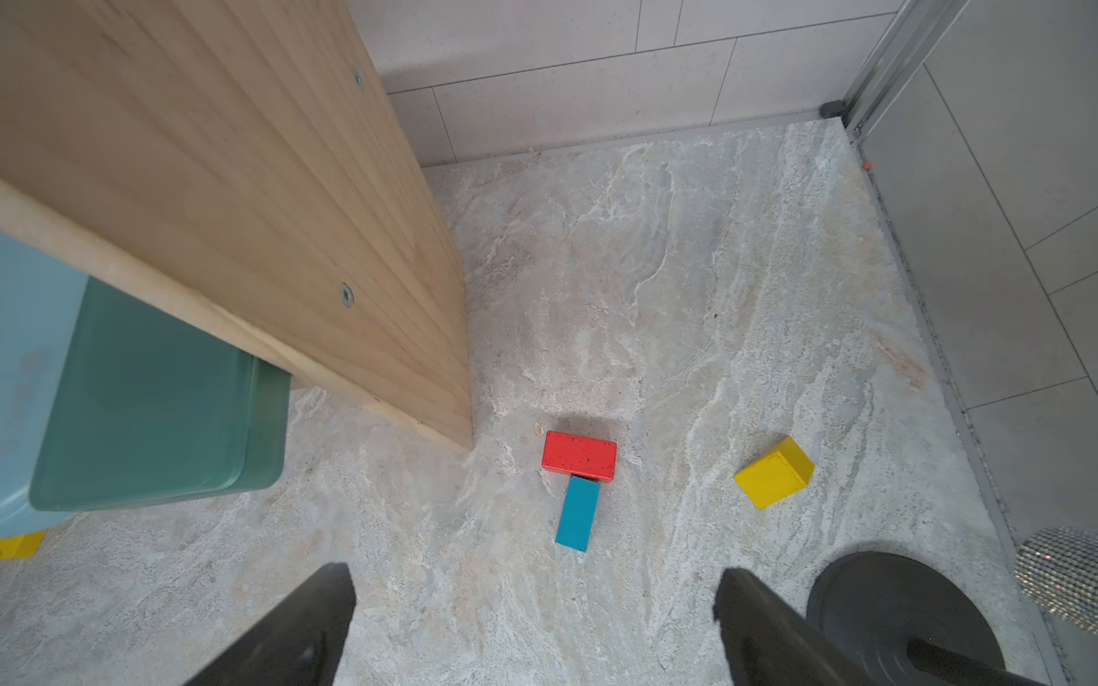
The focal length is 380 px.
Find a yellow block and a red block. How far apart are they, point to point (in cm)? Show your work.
Yellow block: at (779, 475), depth ≈ 29.6 cm
Red block: at (577, 455), depth ≈ 31.4 cm
Offset in the image plane ≈ 15.5 cm
Depth offset = 31.4 - 29.6 = 1.8 cm
Total distance = √(offset in the image plane² + depth offset²) = √(15.5² + 1.8²) = 15.6 cm
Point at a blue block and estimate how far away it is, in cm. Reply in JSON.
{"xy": [577, 515], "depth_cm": 30.3}
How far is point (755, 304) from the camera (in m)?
0.365
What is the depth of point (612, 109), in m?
0.440
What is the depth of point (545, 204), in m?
0.432
